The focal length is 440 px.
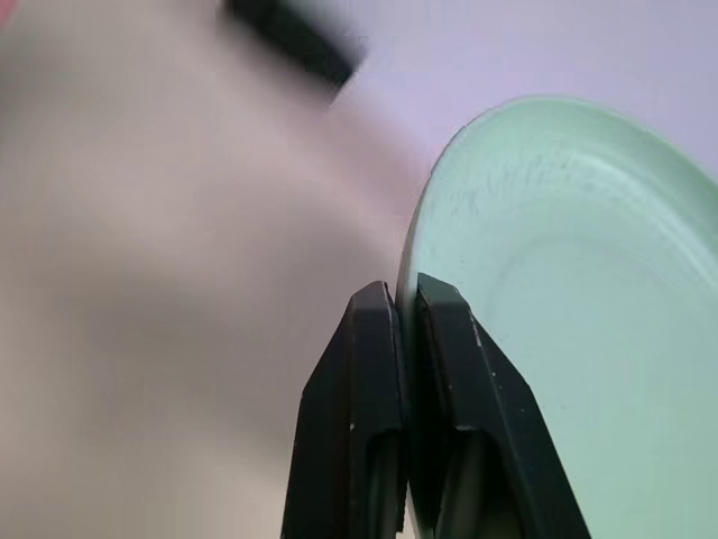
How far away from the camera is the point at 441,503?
65 mm

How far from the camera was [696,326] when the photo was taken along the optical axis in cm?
17.8

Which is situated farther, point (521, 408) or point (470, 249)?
point (470, 249)

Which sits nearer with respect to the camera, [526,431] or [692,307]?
[526,431]

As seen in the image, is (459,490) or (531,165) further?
(531,165)

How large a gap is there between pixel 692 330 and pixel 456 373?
0.164 metres

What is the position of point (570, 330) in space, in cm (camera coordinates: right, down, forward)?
(7.0, 2.0, 14.2)

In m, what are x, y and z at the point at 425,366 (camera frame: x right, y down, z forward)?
(0.012, 0.016, 0.071)

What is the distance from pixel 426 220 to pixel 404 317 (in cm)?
2.3

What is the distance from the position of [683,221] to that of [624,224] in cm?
3.1

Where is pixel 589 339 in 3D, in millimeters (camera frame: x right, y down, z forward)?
(78, 23, 145)

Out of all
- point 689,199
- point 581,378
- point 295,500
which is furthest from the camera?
point 689,199

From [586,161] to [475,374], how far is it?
5.40 inches

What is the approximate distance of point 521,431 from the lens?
6.1cm

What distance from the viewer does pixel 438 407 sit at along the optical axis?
0.064 meters

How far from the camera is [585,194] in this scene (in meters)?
0.170

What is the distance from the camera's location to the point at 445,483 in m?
0.063

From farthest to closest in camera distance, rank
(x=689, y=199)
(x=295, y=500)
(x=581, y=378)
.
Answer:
(x=689, y=199) → (x=581, y=378) → (x=295, y=500)

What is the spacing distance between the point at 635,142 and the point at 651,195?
0.024 meters

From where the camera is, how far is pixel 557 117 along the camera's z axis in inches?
6.18

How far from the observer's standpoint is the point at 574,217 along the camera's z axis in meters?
0.166

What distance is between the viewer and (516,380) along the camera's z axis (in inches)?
2.68

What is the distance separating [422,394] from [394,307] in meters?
0.017
